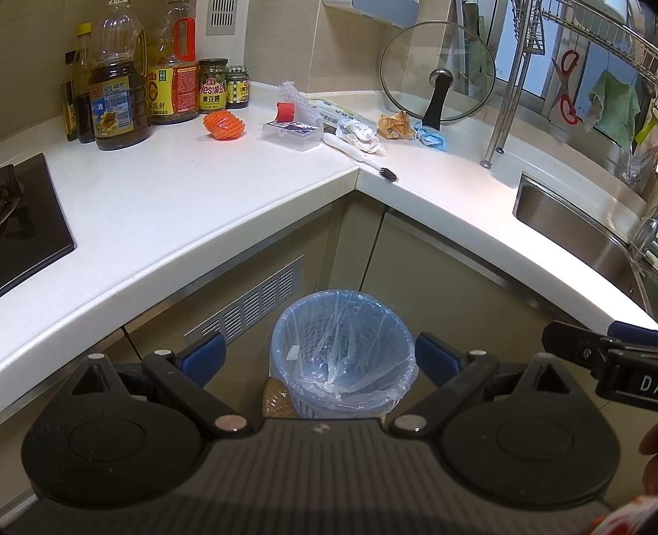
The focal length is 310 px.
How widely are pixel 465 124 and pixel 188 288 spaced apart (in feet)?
2.90

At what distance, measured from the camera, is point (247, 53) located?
24.17 inches

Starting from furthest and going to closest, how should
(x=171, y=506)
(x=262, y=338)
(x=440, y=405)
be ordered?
(x=262, y=338) → (x=440, y=405) → (x=171, y=506)

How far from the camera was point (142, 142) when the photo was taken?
0.45 meters

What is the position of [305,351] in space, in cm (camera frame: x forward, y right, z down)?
(60.9, -2.9, 18.3)

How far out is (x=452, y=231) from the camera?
1.287ft

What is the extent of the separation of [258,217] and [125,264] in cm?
14.6

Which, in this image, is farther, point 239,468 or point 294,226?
point 294,226

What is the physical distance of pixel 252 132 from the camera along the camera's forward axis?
512mm

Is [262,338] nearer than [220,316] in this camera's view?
No

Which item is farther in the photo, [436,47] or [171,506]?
[436,47]

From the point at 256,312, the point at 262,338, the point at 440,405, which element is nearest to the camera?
the point at 440,405

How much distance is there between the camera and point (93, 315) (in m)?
0.20

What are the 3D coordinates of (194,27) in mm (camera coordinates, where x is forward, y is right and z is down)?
(426, -243, -453)

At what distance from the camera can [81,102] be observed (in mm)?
388

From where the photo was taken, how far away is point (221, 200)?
0.33m

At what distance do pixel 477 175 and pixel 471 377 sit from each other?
0.56 m

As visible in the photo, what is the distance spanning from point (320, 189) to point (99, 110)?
399 millimetres

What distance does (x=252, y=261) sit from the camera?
1.275ft

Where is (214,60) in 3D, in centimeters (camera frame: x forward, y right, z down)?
(51.9, -22.3, -42.6)

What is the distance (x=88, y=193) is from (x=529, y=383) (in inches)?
18.09

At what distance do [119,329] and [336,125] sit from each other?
477 mm

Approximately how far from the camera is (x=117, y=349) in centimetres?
24.1
